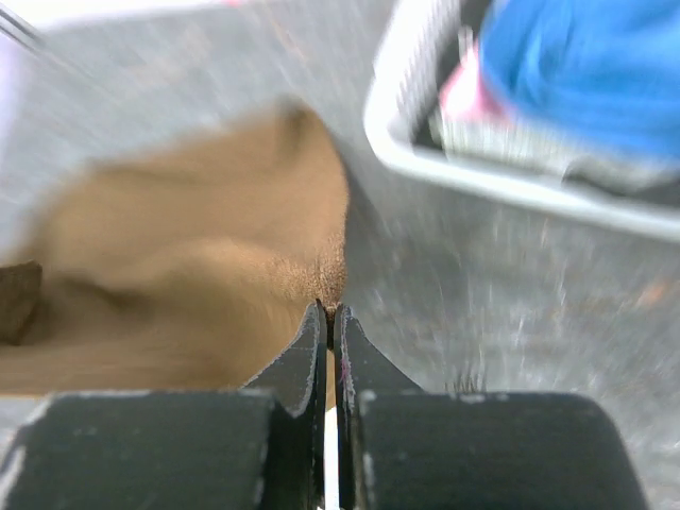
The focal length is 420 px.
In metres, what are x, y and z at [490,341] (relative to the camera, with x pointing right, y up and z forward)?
(0.125, -0.070, 0.340)

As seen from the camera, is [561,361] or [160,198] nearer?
[561,361]

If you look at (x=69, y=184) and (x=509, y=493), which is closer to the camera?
(x=509, y=493)

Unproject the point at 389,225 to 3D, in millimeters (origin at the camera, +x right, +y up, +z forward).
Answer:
(48, 29, 393)

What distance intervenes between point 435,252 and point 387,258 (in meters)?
0.044

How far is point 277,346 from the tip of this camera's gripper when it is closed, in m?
0.228

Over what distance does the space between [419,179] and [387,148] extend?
107 mm

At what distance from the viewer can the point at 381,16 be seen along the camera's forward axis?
0.456 meters

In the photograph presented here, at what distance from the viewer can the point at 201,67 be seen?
0.527 meters

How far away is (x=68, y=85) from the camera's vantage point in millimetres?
610

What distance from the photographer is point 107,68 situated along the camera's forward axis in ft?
1.932

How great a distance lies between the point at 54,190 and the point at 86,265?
0.519 feet

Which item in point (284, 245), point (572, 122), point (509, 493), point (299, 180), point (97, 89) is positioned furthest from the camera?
point (97, 89)

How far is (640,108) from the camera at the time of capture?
268 millimetres

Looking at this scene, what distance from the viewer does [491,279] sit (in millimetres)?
351

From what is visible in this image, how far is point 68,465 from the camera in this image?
31 millimetres

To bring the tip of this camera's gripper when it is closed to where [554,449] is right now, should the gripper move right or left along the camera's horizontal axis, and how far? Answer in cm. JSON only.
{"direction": "right", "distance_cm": 1.8}

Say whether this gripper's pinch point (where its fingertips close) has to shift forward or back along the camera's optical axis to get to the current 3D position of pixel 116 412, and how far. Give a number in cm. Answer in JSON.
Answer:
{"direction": "back", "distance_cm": 11.5}

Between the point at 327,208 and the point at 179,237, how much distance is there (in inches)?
6.86

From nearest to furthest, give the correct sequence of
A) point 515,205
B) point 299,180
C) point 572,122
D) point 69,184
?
point 572,122 → point 515,205 → point 299,180 → point 69,184

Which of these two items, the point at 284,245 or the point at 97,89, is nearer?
the point at 284,245

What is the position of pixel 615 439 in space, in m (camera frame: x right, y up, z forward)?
(0.022, -0.014, 0.032)

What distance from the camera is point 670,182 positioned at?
8.90 inches

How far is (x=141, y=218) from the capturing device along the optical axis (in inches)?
19.15

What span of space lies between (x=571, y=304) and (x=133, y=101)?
569 millimetres

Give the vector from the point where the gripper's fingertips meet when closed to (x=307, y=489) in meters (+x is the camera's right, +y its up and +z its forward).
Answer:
(-0.003, -0.015, -0.086)

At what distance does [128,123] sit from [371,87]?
332 millimetres
